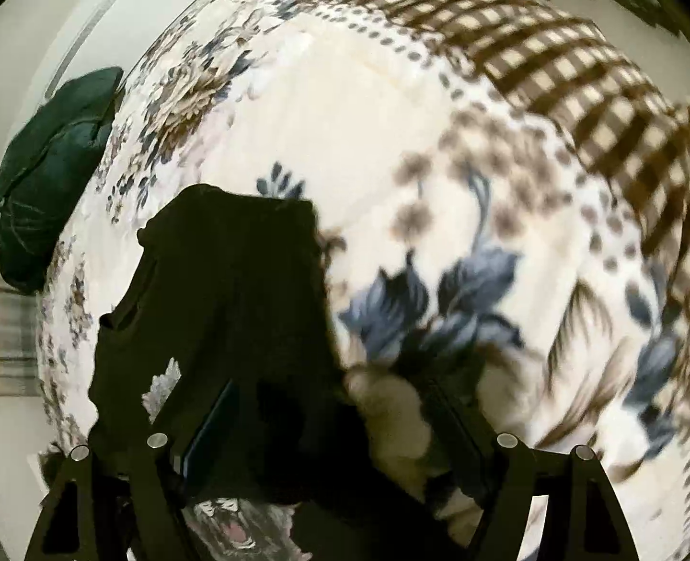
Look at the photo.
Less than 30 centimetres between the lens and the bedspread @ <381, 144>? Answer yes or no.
Yes.
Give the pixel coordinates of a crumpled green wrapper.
Not visible.
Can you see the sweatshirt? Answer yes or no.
Yes.
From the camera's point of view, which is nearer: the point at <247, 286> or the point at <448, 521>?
The point at <448, 521>.
